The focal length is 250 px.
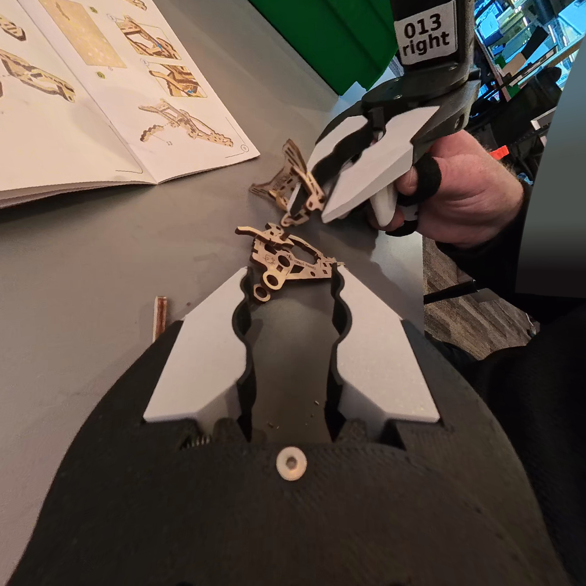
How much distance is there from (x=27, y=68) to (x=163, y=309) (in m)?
0.122

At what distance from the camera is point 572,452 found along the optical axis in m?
0.154

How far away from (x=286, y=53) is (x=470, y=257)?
296 mm

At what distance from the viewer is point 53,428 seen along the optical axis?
0.294 ft

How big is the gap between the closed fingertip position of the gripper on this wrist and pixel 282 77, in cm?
22.8

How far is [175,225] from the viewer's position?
13.9 centimetres

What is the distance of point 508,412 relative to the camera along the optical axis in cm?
19.3

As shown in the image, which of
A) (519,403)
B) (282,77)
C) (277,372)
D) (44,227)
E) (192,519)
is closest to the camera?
(192,519)

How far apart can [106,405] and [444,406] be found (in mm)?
88

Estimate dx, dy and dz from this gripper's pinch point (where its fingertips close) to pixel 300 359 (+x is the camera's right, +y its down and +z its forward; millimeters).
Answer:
(5, 59, 9)

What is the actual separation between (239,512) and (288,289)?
0.449ft

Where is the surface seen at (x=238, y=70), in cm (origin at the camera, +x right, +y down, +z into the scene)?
(-4.7, -19.2, 21.2)

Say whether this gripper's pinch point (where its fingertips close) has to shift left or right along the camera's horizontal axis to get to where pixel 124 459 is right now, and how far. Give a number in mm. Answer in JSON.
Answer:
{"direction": "left", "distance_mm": 36}

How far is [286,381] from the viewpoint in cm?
15.0

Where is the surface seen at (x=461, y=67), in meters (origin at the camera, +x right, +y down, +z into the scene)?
(0.113, -0.152, 0.165)

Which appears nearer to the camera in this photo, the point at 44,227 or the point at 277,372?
the point at 44,227

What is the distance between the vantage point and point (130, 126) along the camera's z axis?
5.41 inches

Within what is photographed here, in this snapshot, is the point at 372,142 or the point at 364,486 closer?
the point at 364,486

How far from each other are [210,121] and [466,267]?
28.4 cm

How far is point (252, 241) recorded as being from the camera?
166 millimetres

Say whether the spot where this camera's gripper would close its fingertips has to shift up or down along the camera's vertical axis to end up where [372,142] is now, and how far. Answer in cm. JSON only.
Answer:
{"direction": "up", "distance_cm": 10.5}

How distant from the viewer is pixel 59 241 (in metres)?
0.107

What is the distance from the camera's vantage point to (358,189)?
0.137 metres

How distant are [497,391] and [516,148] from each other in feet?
6.850

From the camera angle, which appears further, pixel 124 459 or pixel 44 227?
pixel 44 227

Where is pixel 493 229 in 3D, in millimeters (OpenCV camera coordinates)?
(179, -57, 220)

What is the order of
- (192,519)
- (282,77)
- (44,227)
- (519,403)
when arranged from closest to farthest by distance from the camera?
(192,519) → (44,227) → (519,403) → (282,77)
